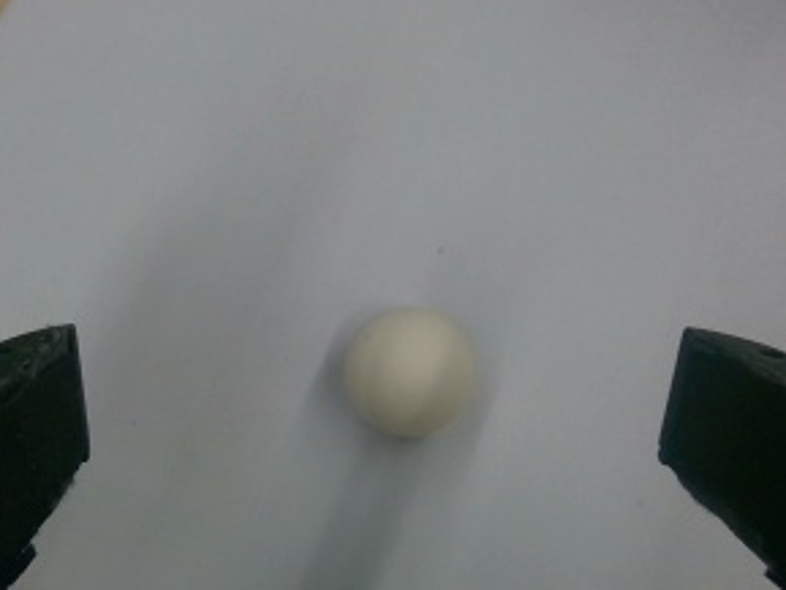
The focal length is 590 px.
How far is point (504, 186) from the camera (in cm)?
22.0
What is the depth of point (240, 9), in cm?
26.6
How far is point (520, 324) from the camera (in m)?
0.202
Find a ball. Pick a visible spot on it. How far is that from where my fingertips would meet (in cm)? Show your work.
Where the fingertips would meet: at (374, 341), depth ≈ 11.2 cm
Ball: at (409, 373), depth ≈ 16.5 cm
Ahead = object depth - fingertip depth = 16.5 - 11.2 = 5.3 cm
Right of the fingertips ≈ 1.5 cm
Down from the fingertips ≈ 1.2 cm
Distance = √(ahead² + right² + down²) = √(5.3² + 1.5² + 1.2²) = 5.6 cm
